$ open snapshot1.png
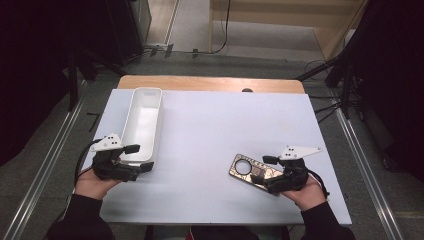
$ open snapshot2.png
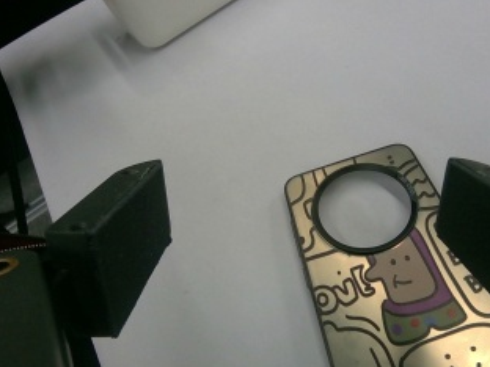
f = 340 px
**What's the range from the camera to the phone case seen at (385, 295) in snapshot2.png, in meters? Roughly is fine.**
It's roughly 0.15m from the lens.

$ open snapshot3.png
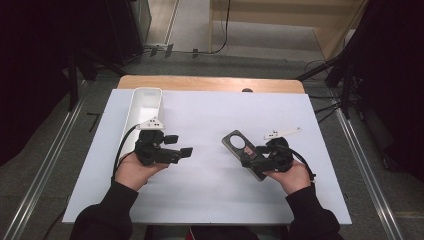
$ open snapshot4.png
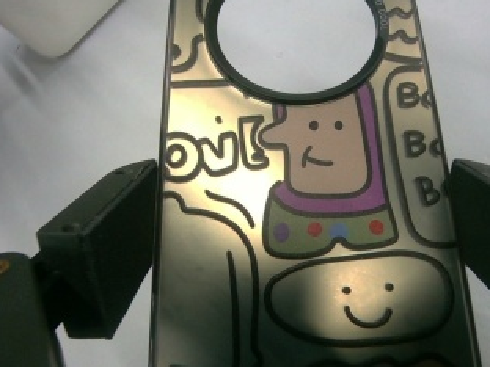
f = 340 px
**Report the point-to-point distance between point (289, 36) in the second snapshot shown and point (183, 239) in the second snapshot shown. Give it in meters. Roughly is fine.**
I get 0.21m.

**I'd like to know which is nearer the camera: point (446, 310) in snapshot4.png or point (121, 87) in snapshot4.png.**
Point (446, 310) in snapshot4.png is closer to the camera.

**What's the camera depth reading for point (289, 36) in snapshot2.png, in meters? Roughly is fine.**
Maybe 0.31m.

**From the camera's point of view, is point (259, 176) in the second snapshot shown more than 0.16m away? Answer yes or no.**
yes

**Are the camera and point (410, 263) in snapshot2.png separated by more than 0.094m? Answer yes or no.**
yes

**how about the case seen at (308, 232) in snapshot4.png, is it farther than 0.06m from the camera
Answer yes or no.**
yes

